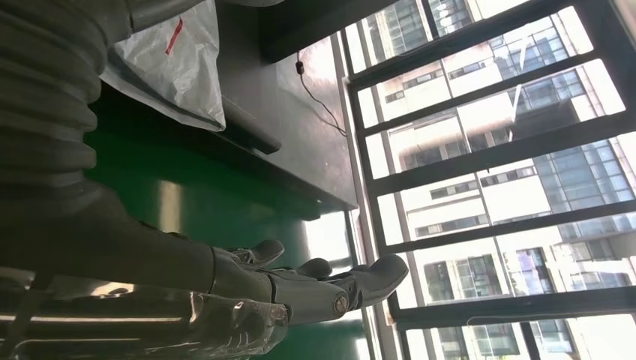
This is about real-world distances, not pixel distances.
A straight line from the spot at x=264, y=22 to the spot at x=271, y=21 would be 12 millimetres long.
Seen from the camera, the spot at x=264, y=22 lies at a depth of 482 millimetres.
The camera is separated from the spot at x=271, y=21 by 476 millimetres.
